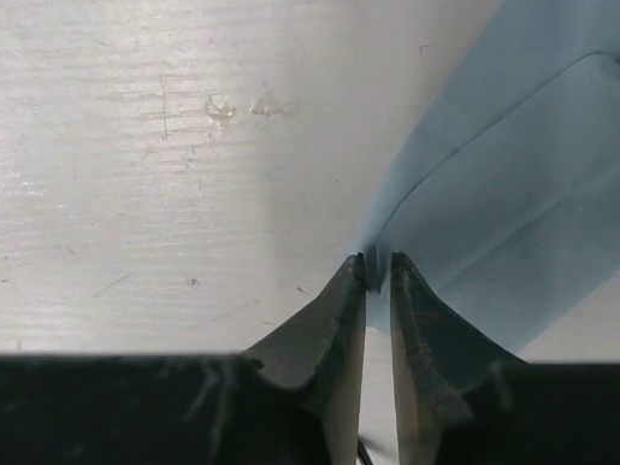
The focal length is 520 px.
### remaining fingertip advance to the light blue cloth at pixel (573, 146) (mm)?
18 mm

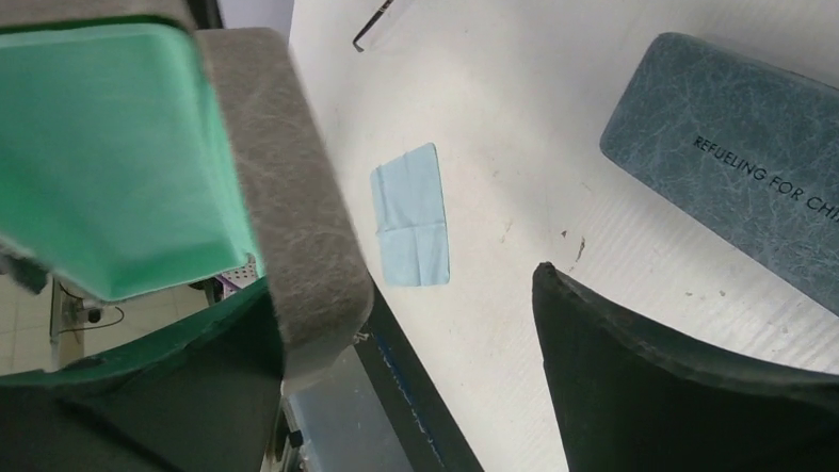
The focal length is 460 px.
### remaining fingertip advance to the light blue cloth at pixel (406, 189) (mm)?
239 mm

